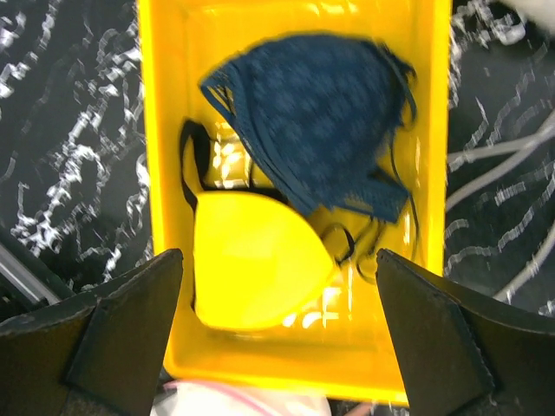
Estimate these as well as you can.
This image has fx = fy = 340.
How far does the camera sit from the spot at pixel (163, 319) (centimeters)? 12.5 centimeters
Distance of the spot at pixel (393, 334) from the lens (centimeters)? 12.7 centimeters
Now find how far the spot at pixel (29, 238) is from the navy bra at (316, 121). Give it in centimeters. 39.4 centimeters
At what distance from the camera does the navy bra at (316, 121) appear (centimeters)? 24.5 centimeters
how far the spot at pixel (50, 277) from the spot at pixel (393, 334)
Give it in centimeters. 44.0 centimeters
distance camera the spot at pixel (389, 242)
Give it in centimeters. 32.3 centimeters
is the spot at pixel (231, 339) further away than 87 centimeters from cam No
